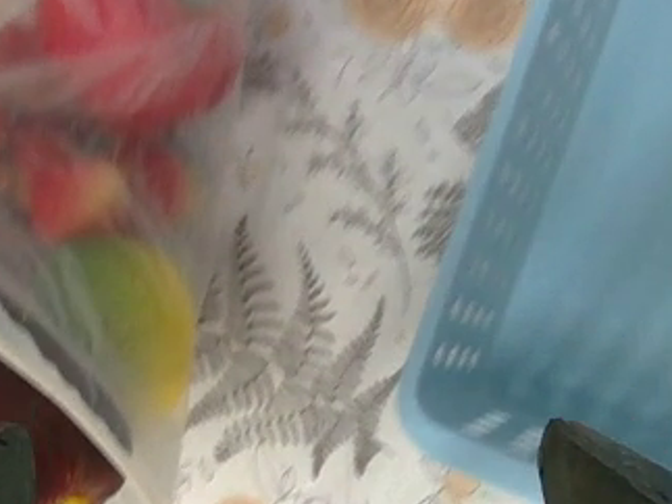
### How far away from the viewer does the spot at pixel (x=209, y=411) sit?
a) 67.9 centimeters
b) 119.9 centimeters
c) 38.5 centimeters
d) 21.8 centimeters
c) 38.5 centimeters

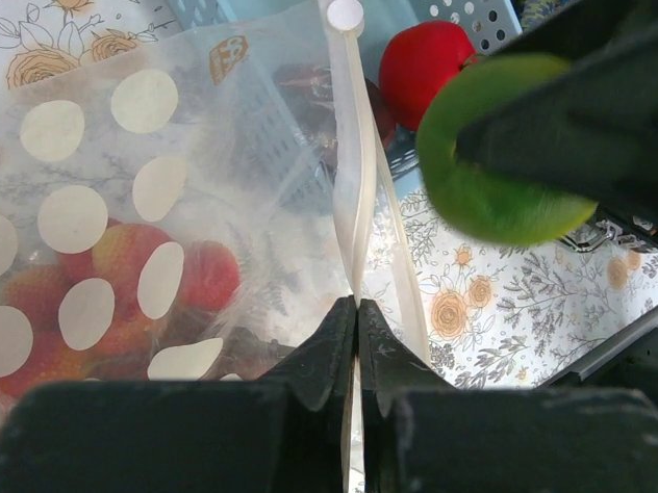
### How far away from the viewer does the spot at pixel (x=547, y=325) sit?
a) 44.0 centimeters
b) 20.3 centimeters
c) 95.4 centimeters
a) 44.0 centimeters

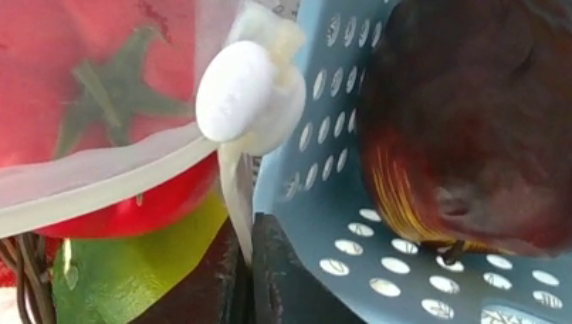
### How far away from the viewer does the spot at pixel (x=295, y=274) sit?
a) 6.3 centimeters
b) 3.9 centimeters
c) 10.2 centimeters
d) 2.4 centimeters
c) 10.2 centimeters

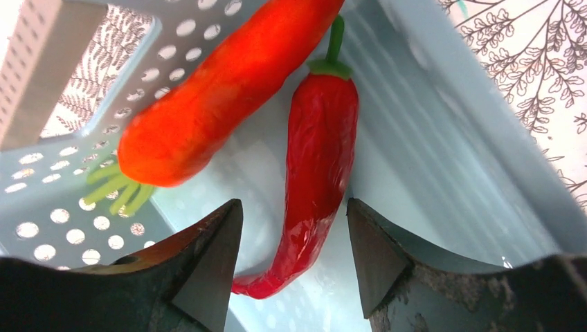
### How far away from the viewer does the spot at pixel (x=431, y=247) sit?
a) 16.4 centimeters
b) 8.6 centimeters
b) 8.6 centimeters

